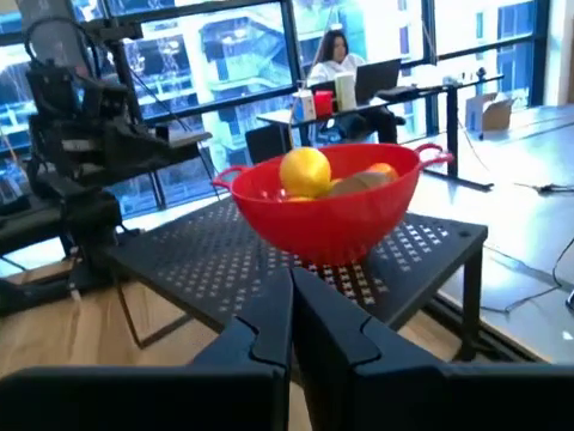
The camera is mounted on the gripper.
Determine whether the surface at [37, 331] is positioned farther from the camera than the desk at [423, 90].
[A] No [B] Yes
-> [A] No
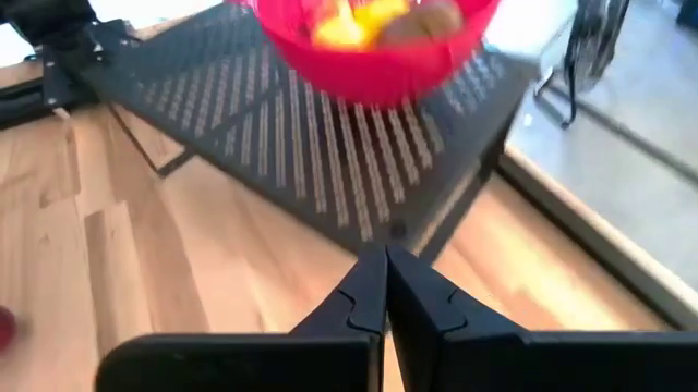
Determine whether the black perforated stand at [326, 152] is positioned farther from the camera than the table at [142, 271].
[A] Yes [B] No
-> [B] No
